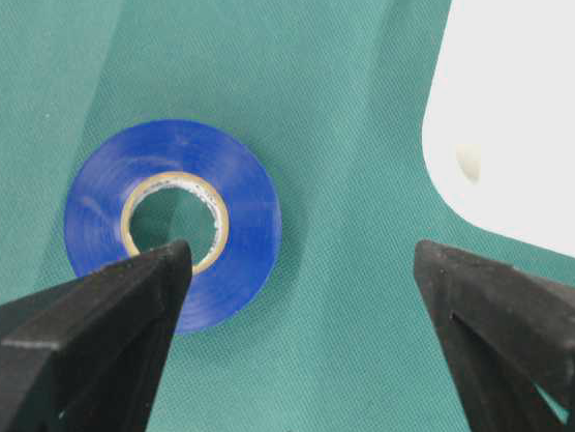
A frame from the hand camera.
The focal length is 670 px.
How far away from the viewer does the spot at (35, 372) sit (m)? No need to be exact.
Depth: 0.08m.
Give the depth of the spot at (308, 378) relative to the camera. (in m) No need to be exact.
Close to 0.26m.
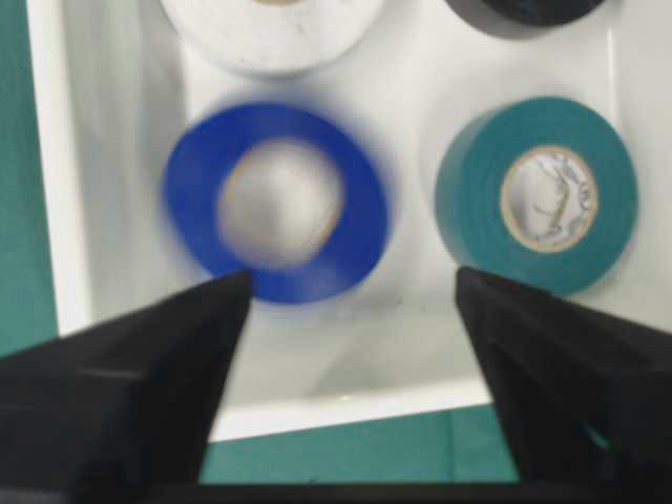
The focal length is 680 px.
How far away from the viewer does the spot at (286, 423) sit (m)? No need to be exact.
Depth: 0.21m.
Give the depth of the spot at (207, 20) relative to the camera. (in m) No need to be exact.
Close to 0.22m.
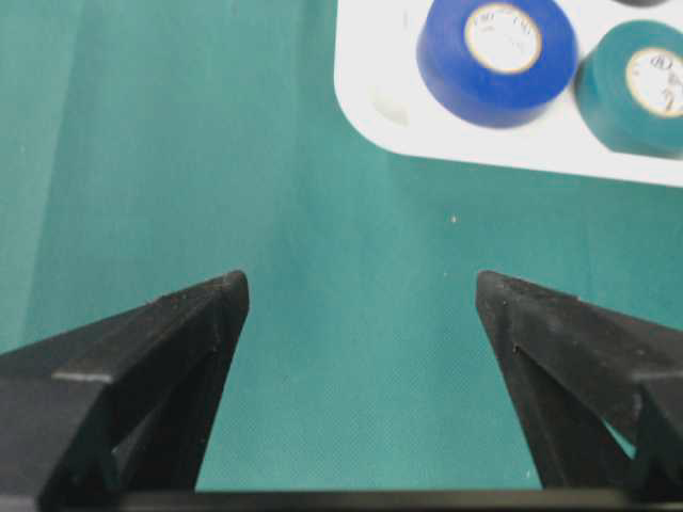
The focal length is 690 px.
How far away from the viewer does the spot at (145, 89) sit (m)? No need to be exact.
Depth: 0.31m.
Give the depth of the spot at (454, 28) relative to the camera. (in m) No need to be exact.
Close to 0.32m.
